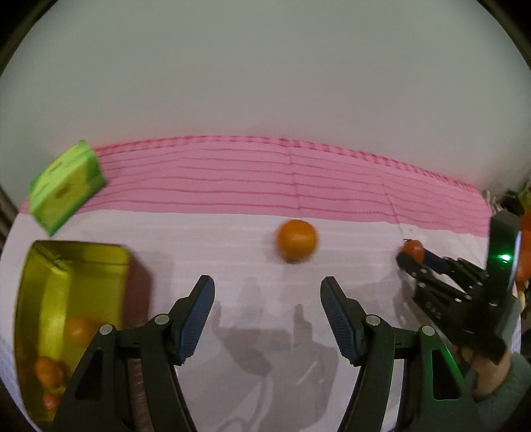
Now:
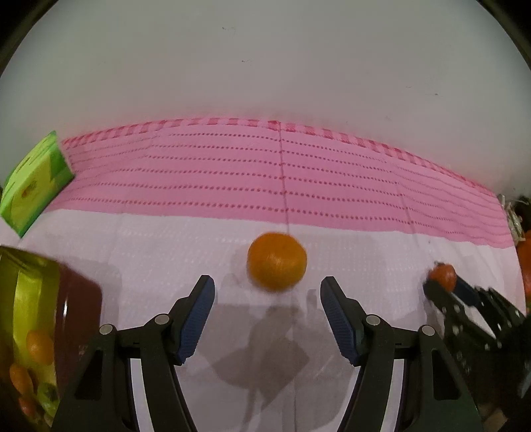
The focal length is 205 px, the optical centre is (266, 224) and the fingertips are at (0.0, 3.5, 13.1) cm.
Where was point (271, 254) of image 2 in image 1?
[295, 232]
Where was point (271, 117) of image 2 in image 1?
[279, 135]
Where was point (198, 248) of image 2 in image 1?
[235, 235]
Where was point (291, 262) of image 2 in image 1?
[309, 239]
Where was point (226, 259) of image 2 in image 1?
[258, 242]
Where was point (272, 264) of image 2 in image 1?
[297, 239]
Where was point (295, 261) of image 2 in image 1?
[312, 238]
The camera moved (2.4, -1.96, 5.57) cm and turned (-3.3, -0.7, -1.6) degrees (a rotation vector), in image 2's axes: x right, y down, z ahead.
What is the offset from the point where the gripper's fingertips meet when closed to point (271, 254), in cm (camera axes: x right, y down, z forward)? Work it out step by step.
Same point in image 1: (295, 232)
Lens distortion: small
Without the rotation = (295, 232) rotated by (3.3, 0.7, 1.6) degrees = (297, 221)
Parallax in y = 221 − 254 = -33 px
Pixels from centre = 221 − 224 = -3 px
Depth = (focal length × move down − pixels from centre × move ahead) ÷ parallax = (205 × (-1.96) − (-3) × 5.57) ÷ (-33) = (-401.8 − (-16.71)) ÷ (-33) = -385.09 ÷ (-33) = 11.7 cm
Right of the camera = (x − centre x) × depth ÷ focal length = (271 − 266) × 11.7 ÷ 205 = 0.3 cm
Down from the camera = (y − centre y) × depth ÷ focal length = (254 − 224) × 11.7 ÷ 205 = 1.7 cm
Offset = (right, down, depth) − fingertips = (0.3, 1.7, 11.7) − (0.0, 3.5, 13.1) = (0.3, -1.8, -1.4) cm
Would closing now pinch that exact spot? no
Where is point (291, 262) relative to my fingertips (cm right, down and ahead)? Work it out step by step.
Same point in image 1: (309, 239)
Lens distortion: small
Without the rotation = (309, 239) rotated by (3.3, 0.7, 1.6) degrees = (311, 228)
Parallax in y = 228 − 262 = -34 px
Pixels from centre = 228 − 224 = 4 px
Depth = (focal length × move down − pixels from centre × move ahead) ÷ parallax = (205 × (-1.96) − 4 × 5.57) ÷ (-34) = (-401.8 − 22.28) ÷ (-34) = -424.08 ÷ (-34) = 12.5 cm
Right of the camera = (x − centre x) × depth ÷ focal length = (291 − 266) × 12.5 ÷ 205 = 1.5 cm
Down from the camera = (y − centre y) × depth ÷ focal length = (262 − 224) × 12.5 ÷ 205 = 2.3 cm
Offset = (right, down, depth) − fingertips = (1.5, 2.3, 12.5) − (0.0, 3.5, 13.1) = (1.5, -1.2, -0.6) cm
Would closing now pinch that exact spot? maybe
